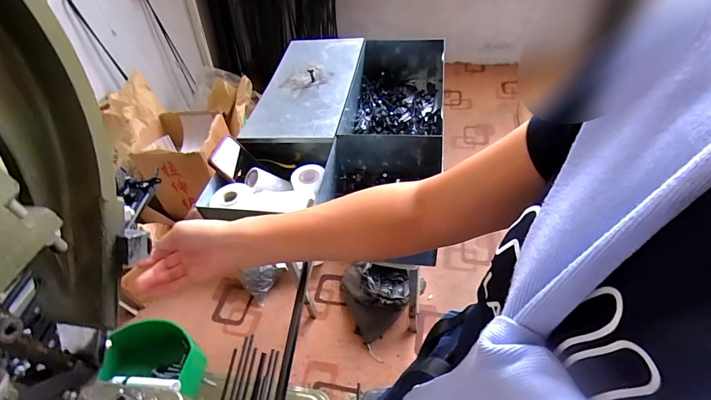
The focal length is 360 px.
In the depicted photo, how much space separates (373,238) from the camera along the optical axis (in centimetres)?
35.6

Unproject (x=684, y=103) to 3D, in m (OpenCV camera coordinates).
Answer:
(0.151, -0.045, 0.164)

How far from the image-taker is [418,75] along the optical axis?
1.047 m

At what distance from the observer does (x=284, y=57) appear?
908mm

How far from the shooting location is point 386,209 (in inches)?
13.80

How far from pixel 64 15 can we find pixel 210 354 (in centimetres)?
147.6

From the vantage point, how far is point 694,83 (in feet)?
0.535

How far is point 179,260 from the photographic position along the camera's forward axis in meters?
0.422

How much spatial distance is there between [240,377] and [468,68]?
7.833 feet

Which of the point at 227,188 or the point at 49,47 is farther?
the point at 227,188

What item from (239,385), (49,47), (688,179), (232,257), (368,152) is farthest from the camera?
(239,385)

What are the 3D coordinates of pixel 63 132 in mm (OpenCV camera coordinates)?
(-177, -41, 217)

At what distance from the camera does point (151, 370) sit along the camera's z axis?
522 millimetres

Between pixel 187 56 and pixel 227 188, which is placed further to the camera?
pixel 187 56

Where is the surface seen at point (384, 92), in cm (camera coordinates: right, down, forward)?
(7.8, -28.9, 96.4)

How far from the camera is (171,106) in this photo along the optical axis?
2011mm

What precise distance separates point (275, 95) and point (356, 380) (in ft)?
3.306

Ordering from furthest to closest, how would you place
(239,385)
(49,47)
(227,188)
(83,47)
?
(83,47) → (239,385) → (227,188) → (49,47)

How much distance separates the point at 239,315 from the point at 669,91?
1549 millimetres

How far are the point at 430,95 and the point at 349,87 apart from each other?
262 mm

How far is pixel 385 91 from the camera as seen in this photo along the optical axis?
976mm

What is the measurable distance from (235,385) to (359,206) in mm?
940

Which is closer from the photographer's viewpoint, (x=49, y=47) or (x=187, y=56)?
(x=49, y=47)
